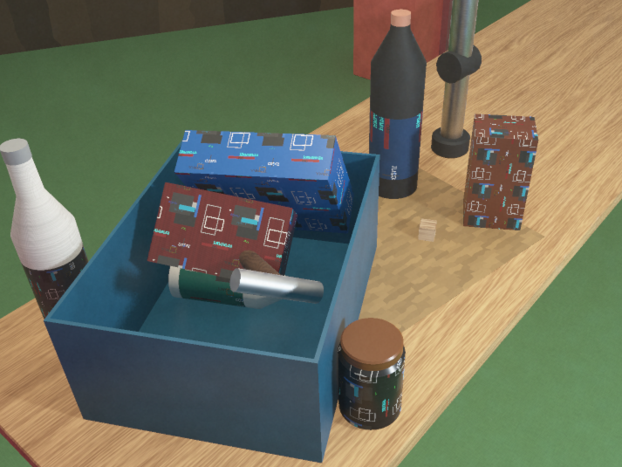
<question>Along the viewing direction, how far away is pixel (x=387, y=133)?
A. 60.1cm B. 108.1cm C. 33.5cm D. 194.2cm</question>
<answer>B. 108.1cm</answer>
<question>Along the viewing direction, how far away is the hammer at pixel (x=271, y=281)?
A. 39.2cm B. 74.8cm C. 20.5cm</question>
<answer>B. 74.8cm</answer>
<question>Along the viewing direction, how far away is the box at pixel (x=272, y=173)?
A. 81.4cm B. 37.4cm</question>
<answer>A. 81.4cm</answer>
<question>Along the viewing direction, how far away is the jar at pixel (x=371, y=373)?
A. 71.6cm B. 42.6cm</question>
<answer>A. 71.6cm</answer>
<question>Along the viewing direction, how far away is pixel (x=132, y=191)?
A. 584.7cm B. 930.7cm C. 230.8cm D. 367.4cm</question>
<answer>C. 230.8cm</answer>
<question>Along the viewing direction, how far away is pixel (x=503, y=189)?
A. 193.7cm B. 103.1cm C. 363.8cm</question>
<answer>B. 103.1cm</answer>
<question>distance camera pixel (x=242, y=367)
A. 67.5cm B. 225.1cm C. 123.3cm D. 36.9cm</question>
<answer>A. 67.5cm</answer>
